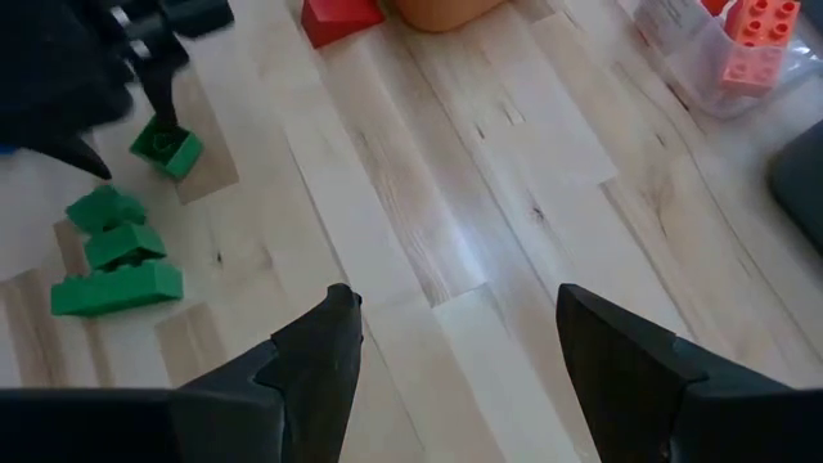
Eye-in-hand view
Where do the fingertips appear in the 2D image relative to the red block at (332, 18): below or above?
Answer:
below
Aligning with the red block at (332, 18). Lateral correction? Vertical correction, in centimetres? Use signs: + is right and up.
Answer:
[-7.8, +10.0]
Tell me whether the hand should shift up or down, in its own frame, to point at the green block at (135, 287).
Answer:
down
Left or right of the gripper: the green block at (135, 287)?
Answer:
left
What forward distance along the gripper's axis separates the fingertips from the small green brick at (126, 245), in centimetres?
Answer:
15.1
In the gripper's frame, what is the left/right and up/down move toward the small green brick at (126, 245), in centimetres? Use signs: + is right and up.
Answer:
[-19.9, -4.5]
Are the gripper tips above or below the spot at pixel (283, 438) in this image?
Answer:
above
